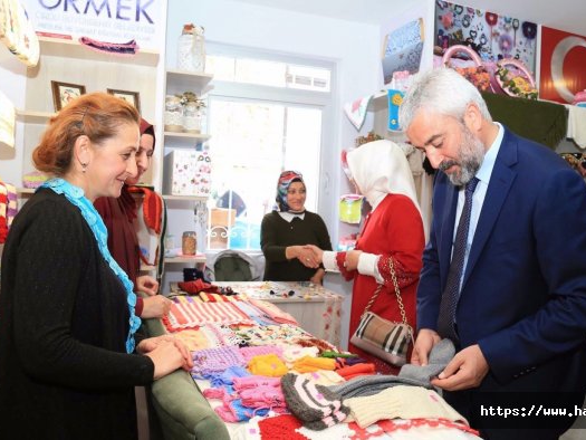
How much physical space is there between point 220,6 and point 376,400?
4.36 metres

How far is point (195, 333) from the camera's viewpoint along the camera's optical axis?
6.37 ft

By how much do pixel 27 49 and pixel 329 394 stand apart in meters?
2.56

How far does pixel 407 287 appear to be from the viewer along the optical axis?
110 inches

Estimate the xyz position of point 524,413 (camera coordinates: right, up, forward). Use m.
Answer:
(0.68, -0.57, 1.52)

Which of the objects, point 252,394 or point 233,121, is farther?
point 233,121

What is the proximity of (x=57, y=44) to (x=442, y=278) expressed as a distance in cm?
310

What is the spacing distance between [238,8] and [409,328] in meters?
3.67

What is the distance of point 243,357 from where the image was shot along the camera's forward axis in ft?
5.59

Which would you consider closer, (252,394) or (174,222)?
(252,394)

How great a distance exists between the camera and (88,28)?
3725 mm

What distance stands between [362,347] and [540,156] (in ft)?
4.16

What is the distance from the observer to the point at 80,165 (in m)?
1.36

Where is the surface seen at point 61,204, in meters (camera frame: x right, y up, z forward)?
(-0.54, 0.04, 1.23)

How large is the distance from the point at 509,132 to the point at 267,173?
12.5 ft

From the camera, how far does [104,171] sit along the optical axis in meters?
1.38

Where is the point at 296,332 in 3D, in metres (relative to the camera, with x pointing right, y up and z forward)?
(0.01, -0.45, 2.09)

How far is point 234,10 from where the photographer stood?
4.87 metres

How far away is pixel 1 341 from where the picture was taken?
4.21 ft

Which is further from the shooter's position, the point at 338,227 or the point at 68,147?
the point at 338,227

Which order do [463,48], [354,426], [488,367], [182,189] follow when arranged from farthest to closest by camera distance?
[463,48], [182,189], [488,367], [354,426]

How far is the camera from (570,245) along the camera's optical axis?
4.52 feet

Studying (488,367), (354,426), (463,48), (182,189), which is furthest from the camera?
(463,48)
